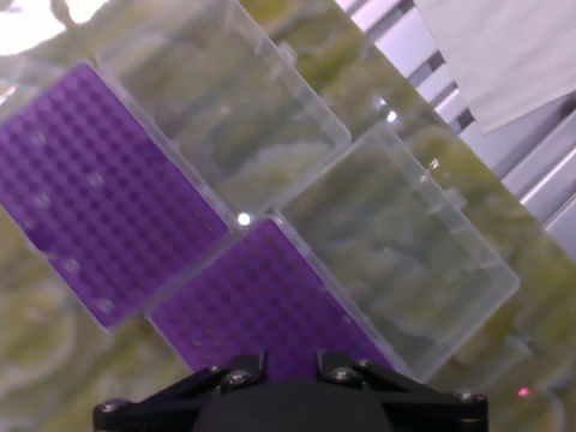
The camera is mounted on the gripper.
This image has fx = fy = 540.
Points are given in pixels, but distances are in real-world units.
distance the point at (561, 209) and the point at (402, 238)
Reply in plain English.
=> The direct distance between the point at (561, 209) and the point at (402, 238) works out to 10.2 cm.
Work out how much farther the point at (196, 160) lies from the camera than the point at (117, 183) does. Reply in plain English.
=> Subtracting the depth of the point at (117, 183) from that of the point at (196, 160) gives 4.6 cm.
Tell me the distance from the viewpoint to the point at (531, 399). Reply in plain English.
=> From the lens, the point at (531, 399) is about 32.0 cm away.
